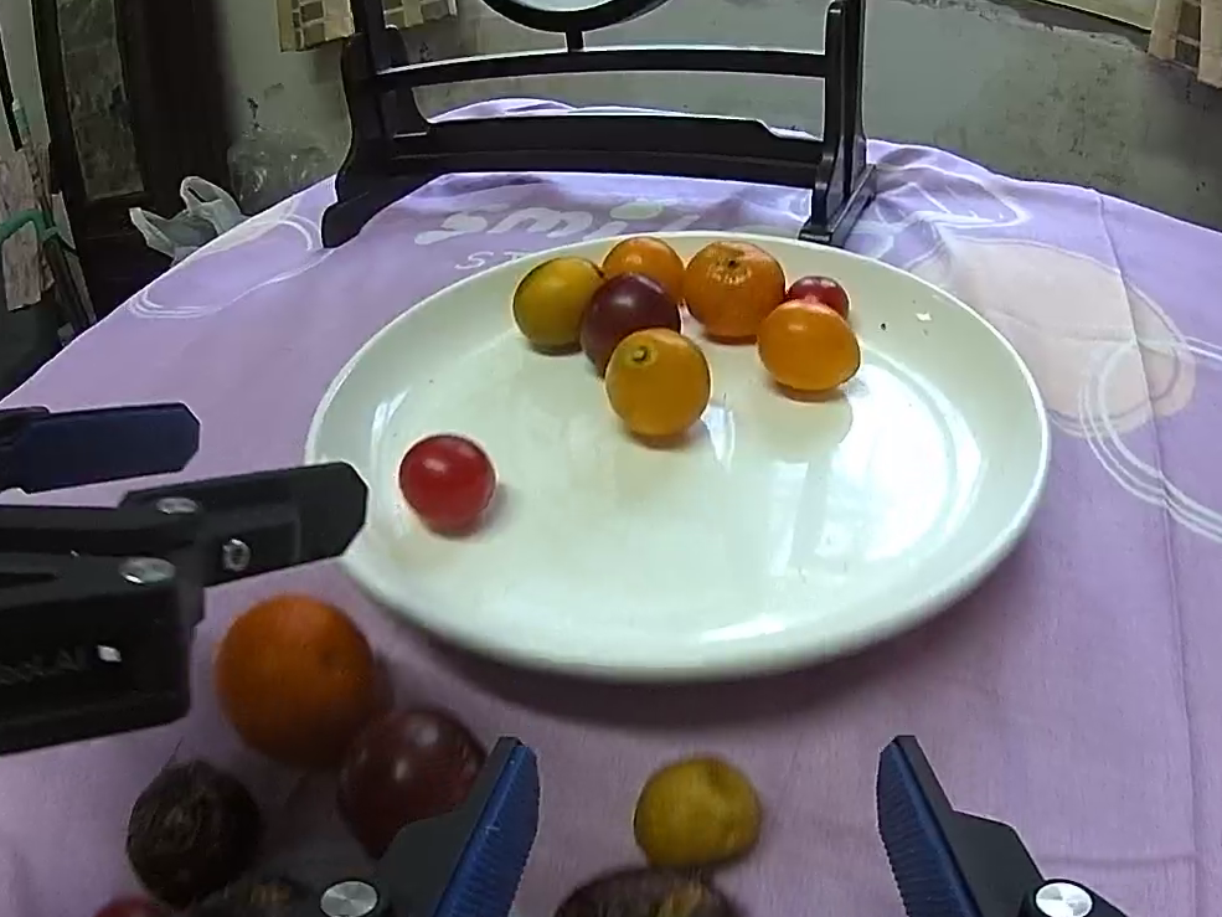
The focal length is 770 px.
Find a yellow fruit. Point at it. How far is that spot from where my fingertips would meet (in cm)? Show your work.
Where the fingertips would meet: pixel (716, 770), depth: about 12.9 cm
Yellow fruit: pixel (699, 814), depth: about 15.8 cm
Forward = object depth - fingertip depth = 15.8 - 12.9 = 2.9 cm
Right of the fingertips: about -0.4 cm
Down from the fingertips: about 1.8 cm
Total distance = sqrt(forward^2 + right^2 + down^2) = sqrt(2.9^2 + (-0.4)^2 + 1.8^2) = 3.4 cm
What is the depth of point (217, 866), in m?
0.150
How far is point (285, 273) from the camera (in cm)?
41.3
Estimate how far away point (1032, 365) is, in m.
0.308
